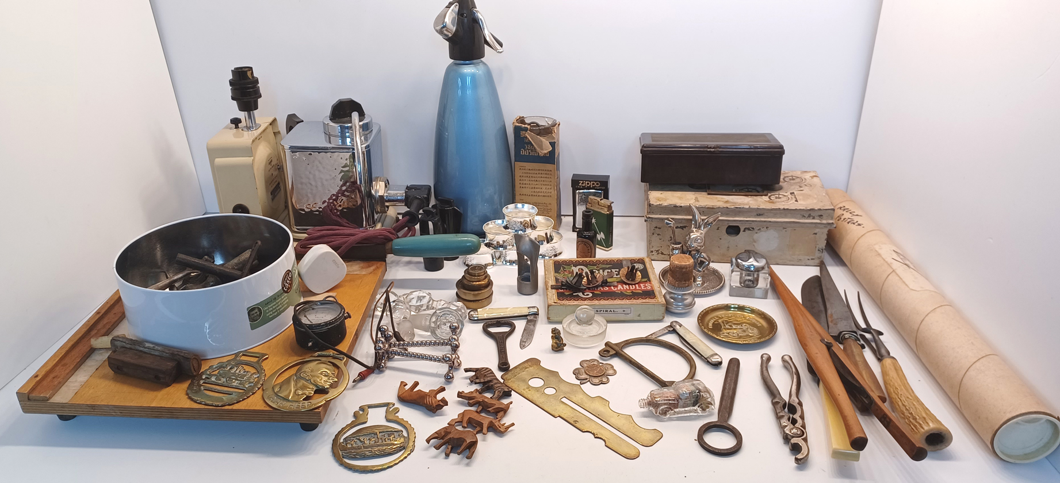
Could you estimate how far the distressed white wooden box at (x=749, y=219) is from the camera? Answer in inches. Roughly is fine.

42

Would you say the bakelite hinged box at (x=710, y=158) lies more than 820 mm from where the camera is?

Yes

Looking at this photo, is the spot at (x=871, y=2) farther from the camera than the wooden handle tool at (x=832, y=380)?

Yes

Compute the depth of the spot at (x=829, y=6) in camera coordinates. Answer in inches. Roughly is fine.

44

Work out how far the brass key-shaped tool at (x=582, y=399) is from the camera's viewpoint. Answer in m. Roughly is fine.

0.85

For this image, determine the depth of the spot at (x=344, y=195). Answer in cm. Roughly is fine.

109

